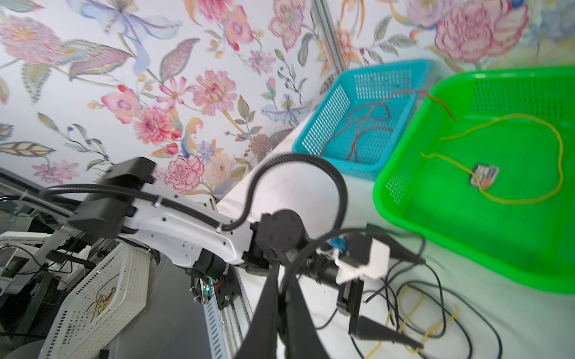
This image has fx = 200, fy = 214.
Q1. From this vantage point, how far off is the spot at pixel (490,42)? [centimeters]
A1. 41 cm.

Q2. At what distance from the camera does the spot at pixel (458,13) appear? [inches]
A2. 17 in.

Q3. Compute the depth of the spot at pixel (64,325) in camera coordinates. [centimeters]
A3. 73 cm.

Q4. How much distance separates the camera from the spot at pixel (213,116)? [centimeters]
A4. 72 cm.

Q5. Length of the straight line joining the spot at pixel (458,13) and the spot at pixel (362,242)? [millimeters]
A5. 520 mm.

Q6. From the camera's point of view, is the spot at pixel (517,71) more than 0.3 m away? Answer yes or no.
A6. Yes.

